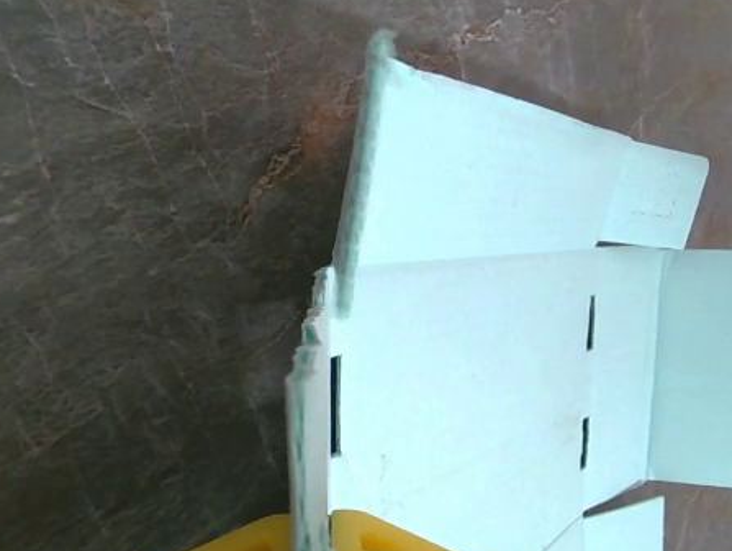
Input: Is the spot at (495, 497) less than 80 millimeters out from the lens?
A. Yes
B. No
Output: B
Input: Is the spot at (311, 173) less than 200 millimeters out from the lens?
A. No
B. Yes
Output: B
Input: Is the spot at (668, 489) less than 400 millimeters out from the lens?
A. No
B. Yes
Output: B
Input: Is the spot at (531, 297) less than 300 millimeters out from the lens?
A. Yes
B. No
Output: A
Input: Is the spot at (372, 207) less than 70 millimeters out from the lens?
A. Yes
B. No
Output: B
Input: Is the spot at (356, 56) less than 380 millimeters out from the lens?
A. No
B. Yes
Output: B
